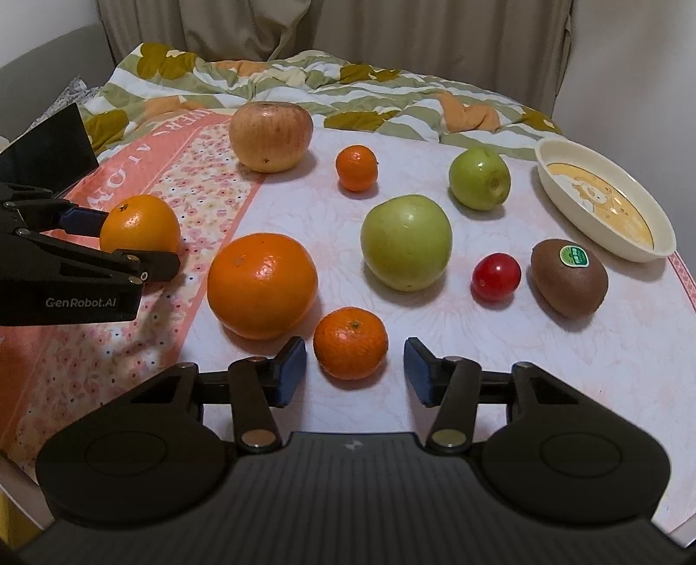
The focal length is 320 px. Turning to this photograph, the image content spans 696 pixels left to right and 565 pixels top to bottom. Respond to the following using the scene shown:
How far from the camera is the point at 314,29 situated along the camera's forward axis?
1100mm

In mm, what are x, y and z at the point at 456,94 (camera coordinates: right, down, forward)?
(364, -607, 987)

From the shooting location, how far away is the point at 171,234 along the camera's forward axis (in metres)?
0.18

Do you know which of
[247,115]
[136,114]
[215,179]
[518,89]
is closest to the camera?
[247,115]

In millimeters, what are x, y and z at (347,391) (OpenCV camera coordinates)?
(-2, 61, 154)

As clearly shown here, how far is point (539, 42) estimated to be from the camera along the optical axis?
991 mm

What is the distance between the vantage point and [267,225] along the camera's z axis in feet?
0.75

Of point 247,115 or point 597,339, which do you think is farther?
point 247,115

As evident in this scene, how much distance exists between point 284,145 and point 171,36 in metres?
1.44

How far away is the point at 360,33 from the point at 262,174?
4.175ft

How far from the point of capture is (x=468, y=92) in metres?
1.03

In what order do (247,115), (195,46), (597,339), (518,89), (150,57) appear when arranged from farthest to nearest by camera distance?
1. (518,89)
2. (195,46)
3. (150,57)
4. (247,115)
5. (597,339)

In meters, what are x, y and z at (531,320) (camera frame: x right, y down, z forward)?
(0.117, 0.034, 0.188)

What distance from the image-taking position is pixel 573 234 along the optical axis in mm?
251

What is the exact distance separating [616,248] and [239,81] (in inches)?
40.85

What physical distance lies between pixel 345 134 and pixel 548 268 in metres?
0.24

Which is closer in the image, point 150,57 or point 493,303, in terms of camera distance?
point 493,303

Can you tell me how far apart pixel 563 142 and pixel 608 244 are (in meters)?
0.17

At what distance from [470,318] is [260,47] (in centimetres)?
141.6

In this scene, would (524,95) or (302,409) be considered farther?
(524,95)

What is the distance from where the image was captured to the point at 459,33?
3.479 feet

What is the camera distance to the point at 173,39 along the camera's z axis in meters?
1.02

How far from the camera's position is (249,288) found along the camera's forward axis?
146 mm
